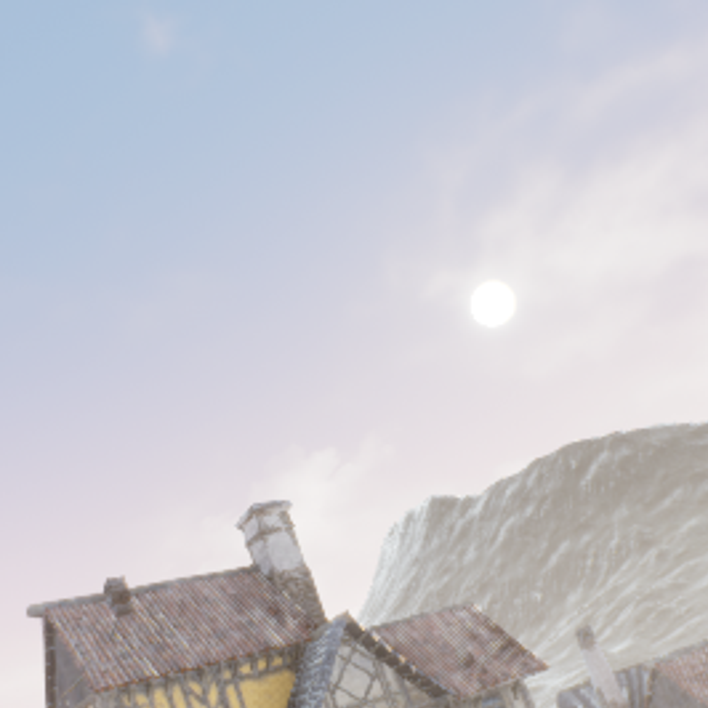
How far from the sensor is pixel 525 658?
2611cm

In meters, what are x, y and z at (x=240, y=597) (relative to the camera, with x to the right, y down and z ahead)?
(-3.47, 7.70, 24.90)

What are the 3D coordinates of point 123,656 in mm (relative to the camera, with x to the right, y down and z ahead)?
(-6043, 8115, 21031)

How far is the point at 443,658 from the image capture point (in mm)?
25533

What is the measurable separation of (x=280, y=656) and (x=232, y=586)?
124 inches

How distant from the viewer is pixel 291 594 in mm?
25832

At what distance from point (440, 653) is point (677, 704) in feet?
33.8

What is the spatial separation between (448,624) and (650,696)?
29.9 feet

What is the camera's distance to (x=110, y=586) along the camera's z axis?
23086mm

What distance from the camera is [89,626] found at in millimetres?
21987

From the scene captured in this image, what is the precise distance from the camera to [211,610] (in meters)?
23.9

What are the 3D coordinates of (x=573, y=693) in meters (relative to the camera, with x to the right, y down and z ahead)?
(9.84, 15.62, 36.19)

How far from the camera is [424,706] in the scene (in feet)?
72.9

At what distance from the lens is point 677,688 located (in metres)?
29.5

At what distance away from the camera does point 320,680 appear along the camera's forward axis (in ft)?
69.1

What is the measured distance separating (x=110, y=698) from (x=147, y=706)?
103 centimetres
